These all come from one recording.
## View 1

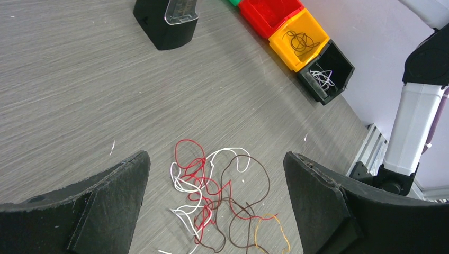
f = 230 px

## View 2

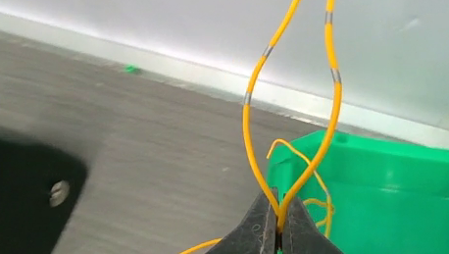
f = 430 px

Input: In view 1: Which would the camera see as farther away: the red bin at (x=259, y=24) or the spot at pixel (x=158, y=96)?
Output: The red bin at (x=259, y=24)
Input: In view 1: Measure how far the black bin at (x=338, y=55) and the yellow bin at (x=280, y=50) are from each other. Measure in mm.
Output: 212 mm
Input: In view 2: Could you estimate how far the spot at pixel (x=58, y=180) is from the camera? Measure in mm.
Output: 370 mm
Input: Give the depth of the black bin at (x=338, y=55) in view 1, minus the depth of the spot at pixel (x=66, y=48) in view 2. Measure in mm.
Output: 219 mm
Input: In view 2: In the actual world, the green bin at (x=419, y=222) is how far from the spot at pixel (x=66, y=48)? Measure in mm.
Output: 389 mm
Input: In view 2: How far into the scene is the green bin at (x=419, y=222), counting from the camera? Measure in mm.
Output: 322 mm
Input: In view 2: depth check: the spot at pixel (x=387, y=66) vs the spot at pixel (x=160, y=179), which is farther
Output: The spot at pixel (x=160, y=179)
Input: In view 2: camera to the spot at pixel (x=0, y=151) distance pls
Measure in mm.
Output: 342 mm
